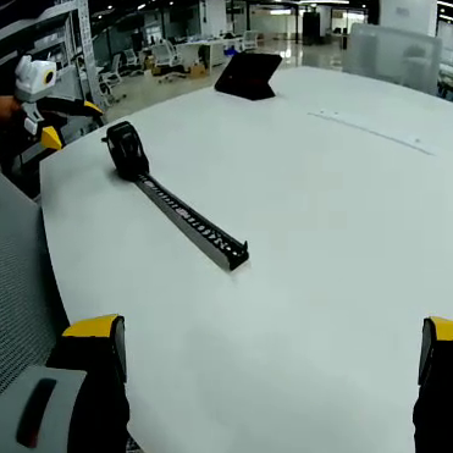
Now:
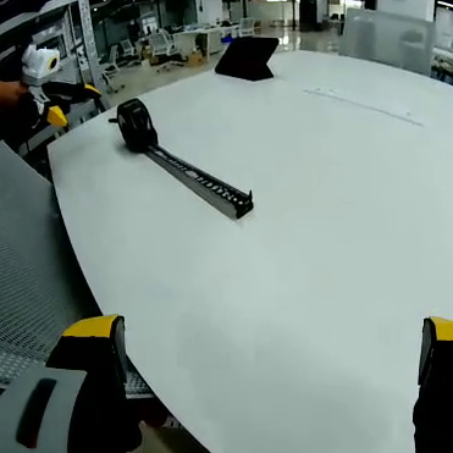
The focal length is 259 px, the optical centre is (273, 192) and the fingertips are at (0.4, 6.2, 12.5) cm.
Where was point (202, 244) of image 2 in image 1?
[194, 287]
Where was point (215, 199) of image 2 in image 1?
[206, 246]
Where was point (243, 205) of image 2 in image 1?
[237, 256]
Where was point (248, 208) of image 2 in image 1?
[243, 259]
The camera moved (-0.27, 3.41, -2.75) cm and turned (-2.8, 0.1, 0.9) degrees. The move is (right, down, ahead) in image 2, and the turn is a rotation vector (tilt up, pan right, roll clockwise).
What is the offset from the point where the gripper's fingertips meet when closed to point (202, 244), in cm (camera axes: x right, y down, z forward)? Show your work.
Same point in image 1: (194, 287)
Lens distortion: too large to triangulate
Depth: about 24.6 cm
Right of the camera: about -7.1 cm
Down from the camera: about 5.1 cm
From the fingertips = (right, down, depth) - fingertips = (-7.1, 5.1, 24.6) - (0.4, 6.2, 12.5) = (-7.5, -1.1, 12.1) cm
Would the fingertips close on that exact spot? no
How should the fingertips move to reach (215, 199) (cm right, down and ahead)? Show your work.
Same point in image 1: (206, 246)
Lens distortion: small
With the camera's turn undone = (206, 246) rotated by (2.8, -0.1, -0.9) degrees = (207, 234)
Shift in y = 234 - 199 = 35 px
Pixels from centre = 234 - 192 = 42 px
Depth = (focal length * move down - pixels from centre * move ahead) / shift = (259 * 3.41 - 42 * (-2.75)) / 35 = (883.19 - (-115.5)) / 35 = 998.69 / 35 = 28.5 cm
Right of the camera = (x - centre x) * depth / focal length = (215 - 273) * 28.5 / 259 = -6.4 cm
Down from the camera = (y - centre y) * depth / focal length = (199 - 192) * 28.5 / 259 = 0.8 cm
From the fingertips = (right, down, depth) - fingertips = (-6.4, 0.8, 28.5) - (0.4, 6.2, 12.5) = (-6.8, -5.4, 16.0) cm
Would the fingertips close on that exact spot? no
